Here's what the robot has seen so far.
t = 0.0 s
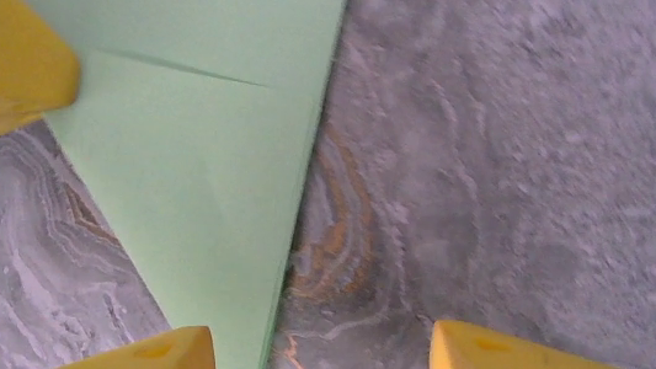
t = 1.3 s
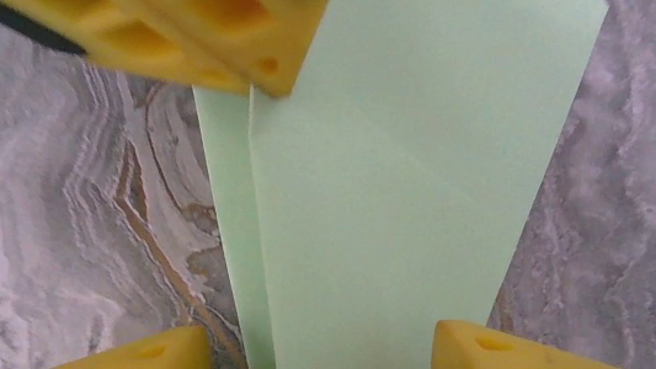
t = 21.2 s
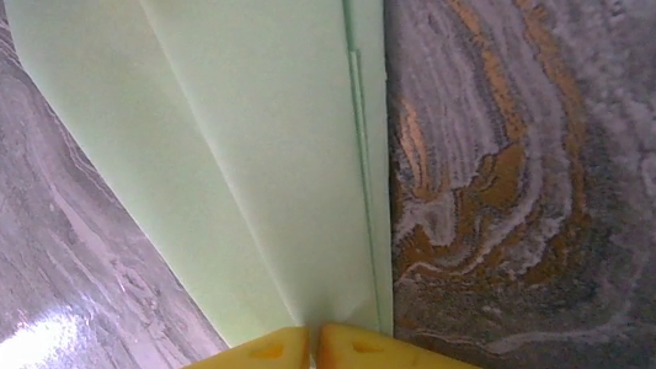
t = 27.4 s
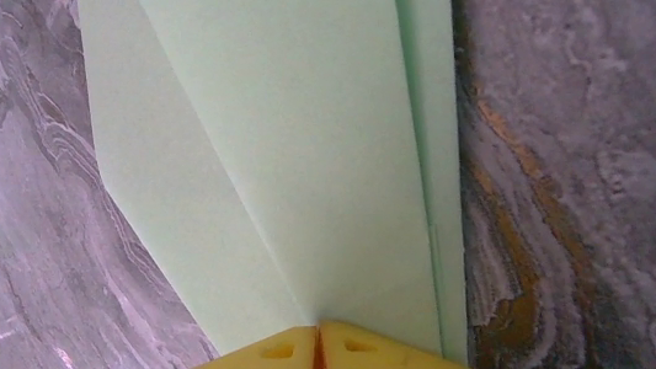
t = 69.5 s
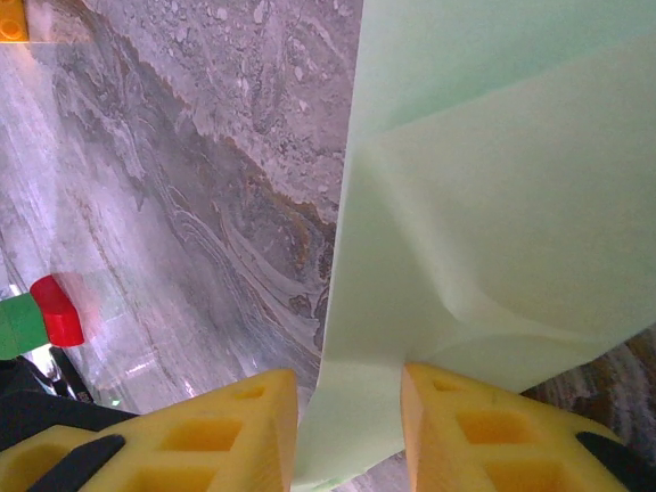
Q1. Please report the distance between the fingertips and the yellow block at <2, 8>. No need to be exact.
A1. ~26 cm

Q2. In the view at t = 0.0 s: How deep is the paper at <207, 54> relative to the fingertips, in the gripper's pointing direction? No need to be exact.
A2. ~9 cm

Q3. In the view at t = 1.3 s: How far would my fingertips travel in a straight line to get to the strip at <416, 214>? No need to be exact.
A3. ~4 cm

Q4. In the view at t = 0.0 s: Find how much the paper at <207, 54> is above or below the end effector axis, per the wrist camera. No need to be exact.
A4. Up by 4 cm

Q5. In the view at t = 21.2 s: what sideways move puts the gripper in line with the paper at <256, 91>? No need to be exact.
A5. Left by 1 cm

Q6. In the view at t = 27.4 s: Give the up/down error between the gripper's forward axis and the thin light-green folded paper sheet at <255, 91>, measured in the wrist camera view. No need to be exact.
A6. Up by 5 cm

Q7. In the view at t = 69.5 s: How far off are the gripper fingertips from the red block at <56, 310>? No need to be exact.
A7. ~33 cm

